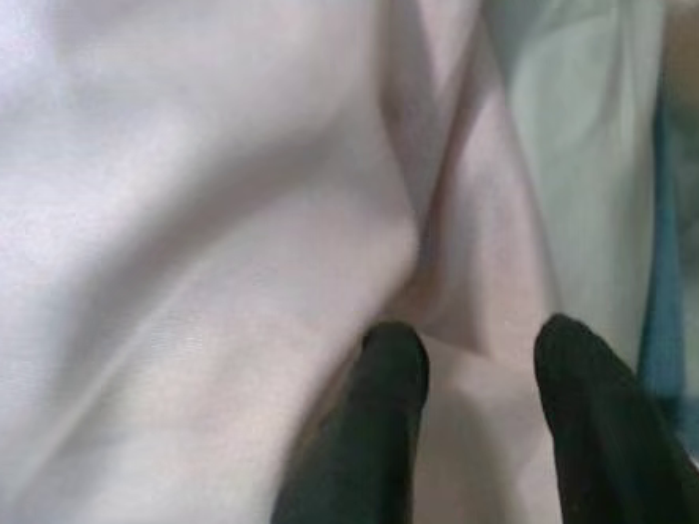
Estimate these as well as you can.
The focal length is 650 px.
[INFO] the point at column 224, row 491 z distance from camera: 9 cm
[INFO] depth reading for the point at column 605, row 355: 9 cm
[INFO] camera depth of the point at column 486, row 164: 16 cm
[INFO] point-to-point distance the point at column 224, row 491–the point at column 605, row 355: 6 cm
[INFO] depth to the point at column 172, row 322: 10 cm
